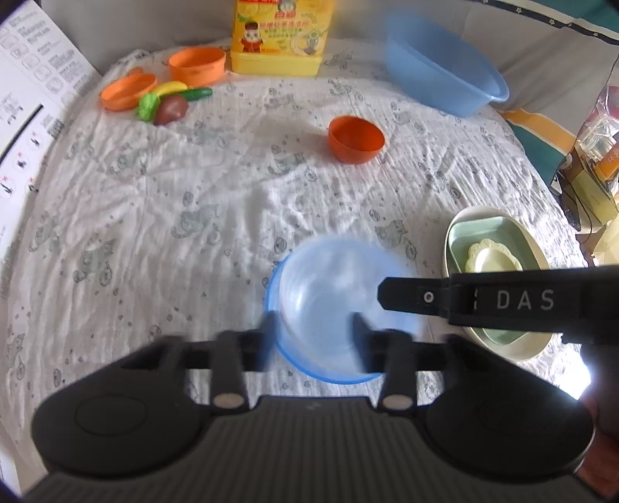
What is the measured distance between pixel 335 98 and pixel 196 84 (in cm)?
21.0

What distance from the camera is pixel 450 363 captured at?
0.076m

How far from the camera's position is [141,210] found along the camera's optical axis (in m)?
0.248

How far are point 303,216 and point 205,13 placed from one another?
1.584ft

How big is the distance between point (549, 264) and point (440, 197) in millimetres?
207

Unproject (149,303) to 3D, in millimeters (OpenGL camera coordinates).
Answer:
(-134, -45, -207)

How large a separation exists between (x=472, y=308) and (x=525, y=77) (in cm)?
77.2

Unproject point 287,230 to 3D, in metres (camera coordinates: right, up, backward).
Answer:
(-0.022, 0.017, -0.263)

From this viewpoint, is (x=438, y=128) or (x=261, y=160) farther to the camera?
(x=438, y=128)

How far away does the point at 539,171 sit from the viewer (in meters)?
0.494

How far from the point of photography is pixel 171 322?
20.4 centimetres

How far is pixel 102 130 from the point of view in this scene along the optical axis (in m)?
0.293

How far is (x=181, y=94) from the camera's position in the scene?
12.95 inches

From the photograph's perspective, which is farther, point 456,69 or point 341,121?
point 456,69

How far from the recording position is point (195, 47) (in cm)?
36.6

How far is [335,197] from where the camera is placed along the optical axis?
0.967 feet

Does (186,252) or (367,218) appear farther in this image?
(367,218)
